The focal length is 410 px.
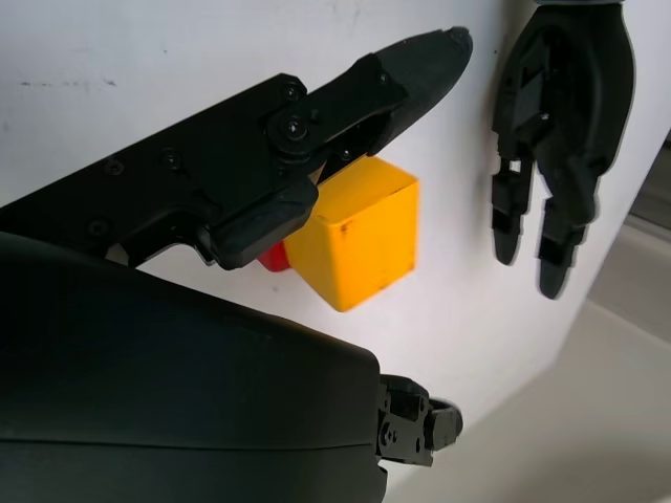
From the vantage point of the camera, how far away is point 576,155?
227 mm

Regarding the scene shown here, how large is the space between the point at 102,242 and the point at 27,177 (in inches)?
5.39

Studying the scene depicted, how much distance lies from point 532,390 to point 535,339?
20.2cm

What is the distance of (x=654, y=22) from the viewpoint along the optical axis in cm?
39.7

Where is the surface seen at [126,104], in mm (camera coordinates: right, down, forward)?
(-94, -64, 177)

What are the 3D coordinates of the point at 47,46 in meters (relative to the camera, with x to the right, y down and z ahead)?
(-0.110, -0.077, 0.152)

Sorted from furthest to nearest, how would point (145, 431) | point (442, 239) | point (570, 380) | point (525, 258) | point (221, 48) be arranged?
point (570, 380)
point (525, 258)
point (442, 239)
point (221, 48)
point (145, 431)

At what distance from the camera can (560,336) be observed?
0.841 metres

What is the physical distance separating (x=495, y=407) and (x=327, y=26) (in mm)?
801

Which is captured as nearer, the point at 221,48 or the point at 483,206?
the point at 221,48

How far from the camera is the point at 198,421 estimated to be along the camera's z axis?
0.198ft

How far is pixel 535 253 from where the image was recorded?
0.522 metres

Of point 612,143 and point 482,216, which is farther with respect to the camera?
point 482,216

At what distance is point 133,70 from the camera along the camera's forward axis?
0.172 metres

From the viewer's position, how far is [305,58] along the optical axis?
21.5 centimetres

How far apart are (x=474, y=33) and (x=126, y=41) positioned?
0.702ft

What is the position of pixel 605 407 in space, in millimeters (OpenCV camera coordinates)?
(558, 330, 872)

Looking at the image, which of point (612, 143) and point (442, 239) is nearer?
point (612, 143)

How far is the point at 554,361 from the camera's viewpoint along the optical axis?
3.055 ft

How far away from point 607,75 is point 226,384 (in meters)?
0.257

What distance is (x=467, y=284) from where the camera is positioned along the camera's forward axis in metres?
0.459

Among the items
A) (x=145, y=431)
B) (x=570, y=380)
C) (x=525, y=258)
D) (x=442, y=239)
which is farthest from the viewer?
(x=570, y=380)

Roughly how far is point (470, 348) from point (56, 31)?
54.5cm
